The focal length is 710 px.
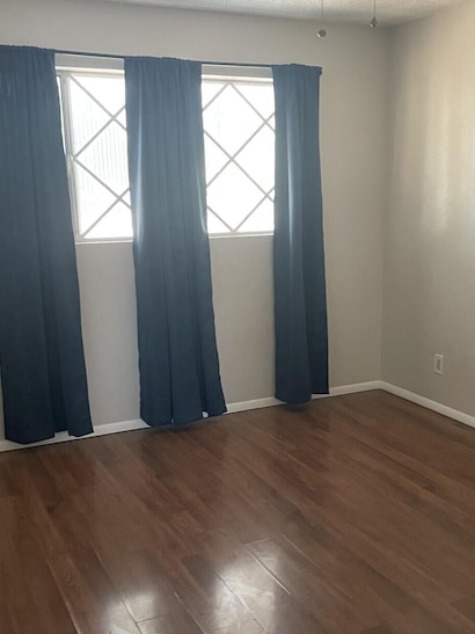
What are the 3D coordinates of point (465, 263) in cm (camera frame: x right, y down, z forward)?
(136, -32, 419)

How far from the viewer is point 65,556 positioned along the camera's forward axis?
2811 millimetres

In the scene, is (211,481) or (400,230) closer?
(211,481)

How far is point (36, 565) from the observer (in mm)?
2760

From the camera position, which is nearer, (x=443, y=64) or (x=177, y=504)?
(x=177, y=504)

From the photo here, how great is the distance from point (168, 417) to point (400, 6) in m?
2.71

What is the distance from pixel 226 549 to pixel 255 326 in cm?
200

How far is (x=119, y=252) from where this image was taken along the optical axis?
13.8ft

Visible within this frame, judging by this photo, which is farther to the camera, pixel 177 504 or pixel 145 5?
pixel 145 5

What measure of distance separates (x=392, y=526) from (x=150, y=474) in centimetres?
131

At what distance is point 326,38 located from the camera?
4.57 meters

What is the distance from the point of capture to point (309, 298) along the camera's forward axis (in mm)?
4650

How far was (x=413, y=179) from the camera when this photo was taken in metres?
4.60

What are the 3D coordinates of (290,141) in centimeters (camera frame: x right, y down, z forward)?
(33, -106, 441)

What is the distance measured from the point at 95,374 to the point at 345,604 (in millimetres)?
2289

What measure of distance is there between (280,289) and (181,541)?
2.06 meters

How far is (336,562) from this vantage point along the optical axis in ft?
8.74

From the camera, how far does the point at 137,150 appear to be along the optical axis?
407 cm

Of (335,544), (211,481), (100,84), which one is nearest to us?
(335,544)

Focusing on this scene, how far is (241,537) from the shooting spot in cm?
292

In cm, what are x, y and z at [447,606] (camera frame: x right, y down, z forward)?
(73, 100, 234)

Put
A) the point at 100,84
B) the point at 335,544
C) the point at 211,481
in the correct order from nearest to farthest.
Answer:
the point at 335,544, the point at 211,481, the point at 100,84

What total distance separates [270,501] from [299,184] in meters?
2.09
